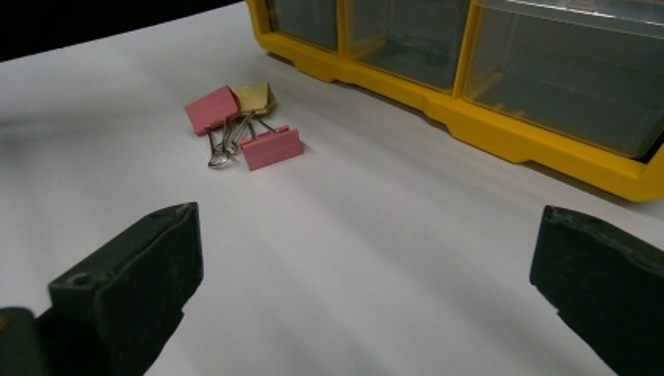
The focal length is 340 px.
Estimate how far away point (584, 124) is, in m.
0.202
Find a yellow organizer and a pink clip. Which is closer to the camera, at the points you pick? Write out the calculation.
Yellow organizer: at (533, 72), depth ≈ 20.8 cm
Pink clip: at (274, 146), depth ≈ 24.7 cm
Compare the depths: 20.8 < 24.7
Closer: yellow organizer
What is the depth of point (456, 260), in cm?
18.0
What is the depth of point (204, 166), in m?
0.256
